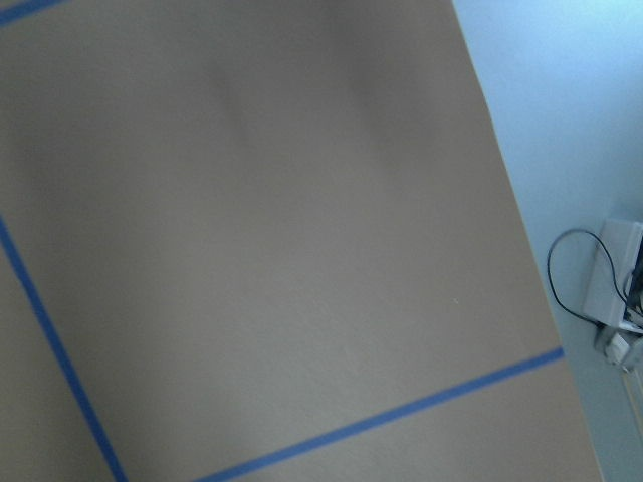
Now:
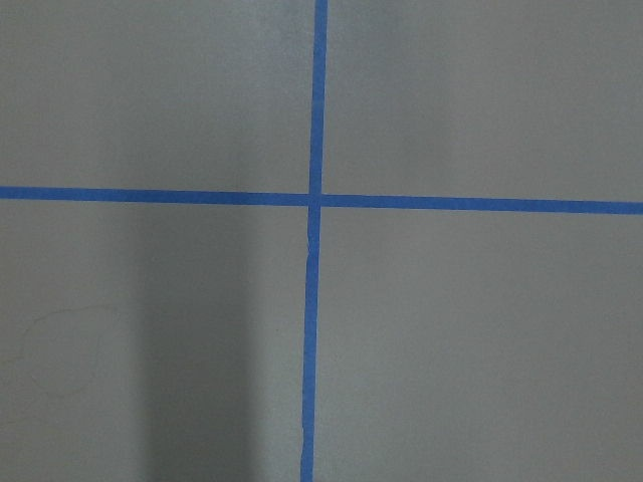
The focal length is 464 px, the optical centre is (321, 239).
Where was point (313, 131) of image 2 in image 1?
out of view
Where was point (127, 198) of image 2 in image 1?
out of view
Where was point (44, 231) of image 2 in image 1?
out of view
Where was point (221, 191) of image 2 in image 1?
out of view
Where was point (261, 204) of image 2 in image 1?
out of view
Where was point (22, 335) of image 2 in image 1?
out of view
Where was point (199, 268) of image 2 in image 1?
out of view
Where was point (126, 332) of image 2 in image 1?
out of view
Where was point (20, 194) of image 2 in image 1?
out of view
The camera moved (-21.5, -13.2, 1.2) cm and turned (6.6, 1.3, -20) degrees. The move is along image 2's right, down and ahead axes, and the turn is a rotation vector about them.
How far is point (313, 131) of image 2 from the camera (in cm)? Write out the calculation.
Match in image 1: out of view, so can't triangulate
Depth by eye ≈ 37.7 cm
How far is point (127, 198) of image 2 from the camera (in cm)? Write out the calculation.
Match in image 1: out of view, so can't triangulate
Depth by eye ≈ 37.4 cm
